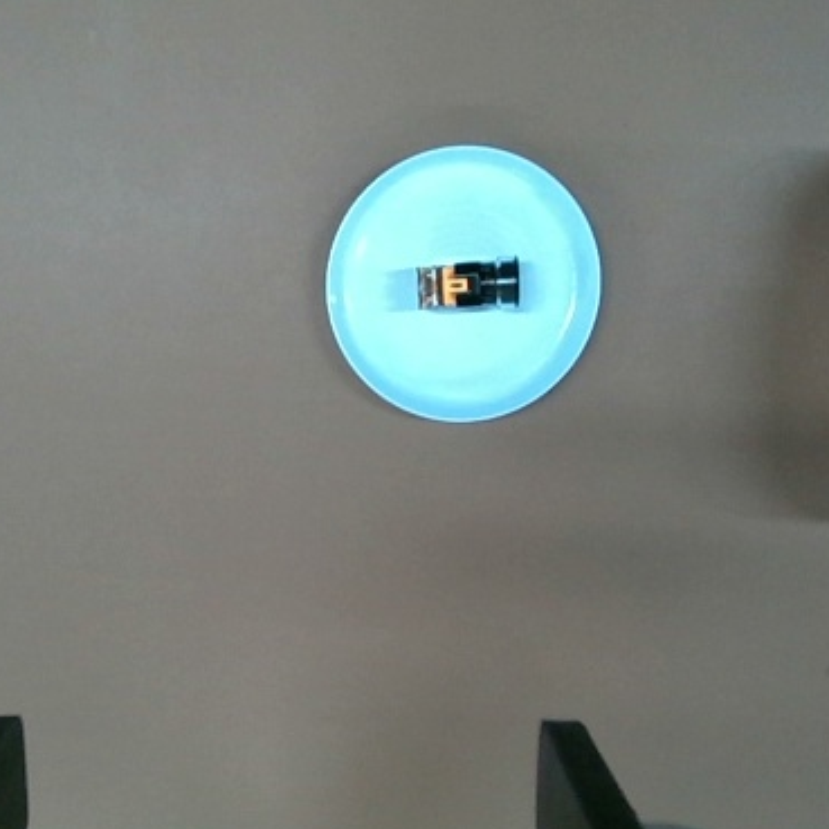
[request] Quick check: the light blue plate at (x=461, y=203) wider than 4 inches? Answer yes or no.
[reply] yes
[request] Tell me how far into the scene the light blue plate at (x=461, y=203) sits, measured from the camera. [inches] Digits only.
[reply] 23.3
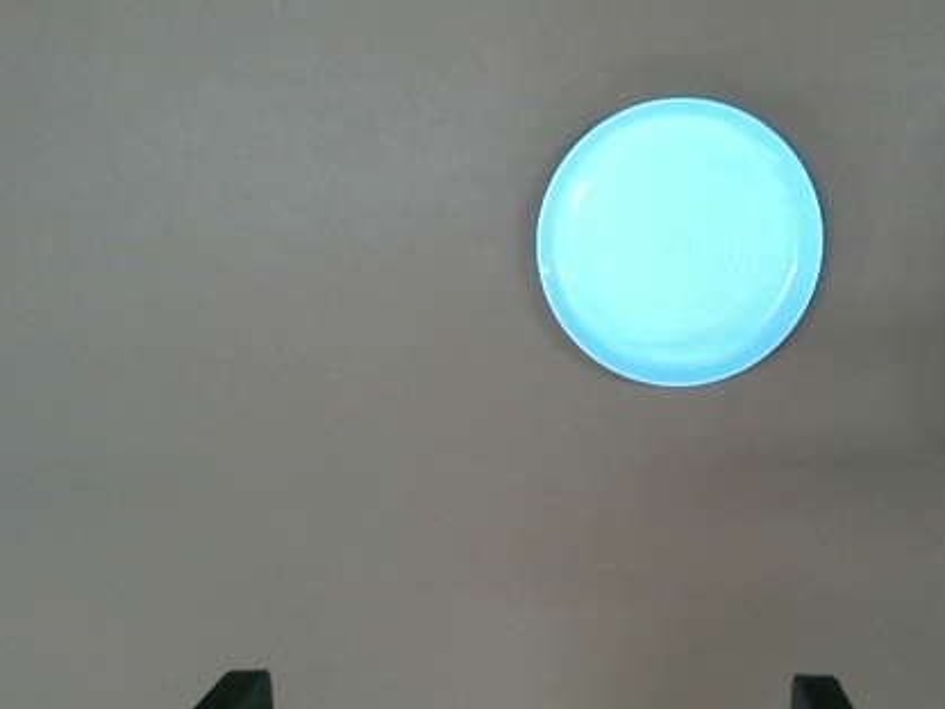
[request] Tell me how far into the scene the light blue plate at (x=682, y=212) sits, measured from the camera. [inches] Digits only.
[reply] 22.8
